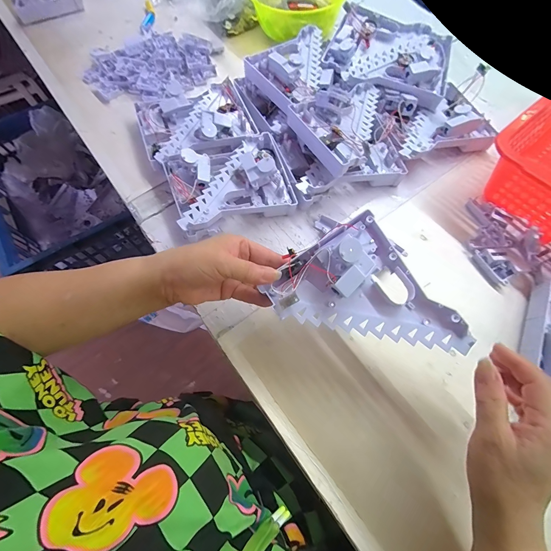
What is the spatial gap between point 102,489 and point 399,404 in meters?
0.288

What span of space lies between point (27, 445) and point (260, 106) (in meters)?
0.510

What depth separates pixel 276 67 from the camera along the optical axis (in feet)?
1.473

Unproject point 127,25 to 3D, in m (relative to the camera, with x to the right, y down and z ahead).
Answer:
(-0.327, -0.552, 0.634)

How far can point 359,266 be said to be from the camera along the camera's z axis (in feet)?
0.875

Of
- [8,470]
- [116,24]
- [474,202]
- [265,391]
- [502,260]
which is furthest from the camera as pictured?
[116,24]

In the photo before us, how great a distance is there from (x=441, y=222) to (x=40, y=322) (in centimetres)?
48.6

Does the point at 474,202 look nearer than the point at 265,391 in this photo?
No

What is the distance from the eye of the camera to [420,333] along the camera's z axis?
26.9 centimetres

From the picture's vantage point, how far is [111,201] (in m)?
1.019

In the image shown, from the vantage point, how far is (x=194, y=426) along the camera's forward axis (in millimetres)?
257

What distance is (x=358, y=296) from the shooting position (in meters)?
0.282

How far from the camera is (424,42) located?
475mm

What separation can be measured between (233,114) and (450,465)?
54.6cm

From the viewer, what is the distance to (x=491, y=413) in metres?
0.224

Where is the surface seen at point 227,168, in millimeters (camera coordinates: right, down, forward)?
(-70, -156, 420)

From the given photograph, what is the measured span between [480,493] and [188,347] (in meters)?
1.001

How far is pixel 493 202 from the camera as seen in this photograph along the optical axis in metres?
0.406

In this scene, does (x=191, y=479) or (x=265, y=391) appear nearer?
(x=191, y=479)

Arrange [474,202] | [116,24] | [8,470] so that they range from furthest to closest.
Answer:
[116,24]
[474,202]
[8,470]

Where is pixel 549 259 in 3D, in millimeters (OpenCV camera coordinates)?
(345, -20, 363)

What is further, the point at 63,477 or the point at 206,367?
the point at 206,367

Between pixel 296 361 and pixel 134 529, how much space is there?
0.197 m
